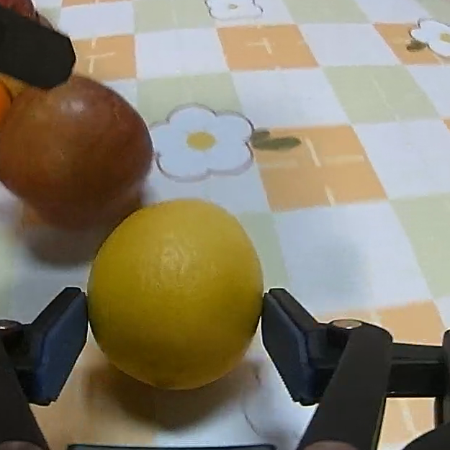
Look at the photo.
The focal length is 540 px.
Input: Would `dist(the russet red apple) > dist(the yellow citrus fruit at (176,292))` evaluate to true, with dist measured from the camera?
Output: yes
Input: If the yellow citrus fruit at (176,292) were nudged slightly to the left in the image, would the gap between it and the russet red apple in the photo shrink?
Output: yes
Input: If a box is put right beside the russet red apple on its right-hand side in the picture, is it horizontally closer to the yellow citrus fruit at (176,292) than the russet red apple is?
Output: yes
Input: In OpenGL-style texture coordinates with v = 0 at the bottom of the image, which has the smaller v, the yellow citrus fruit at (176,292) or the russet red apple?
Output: the yellow citrus fruit
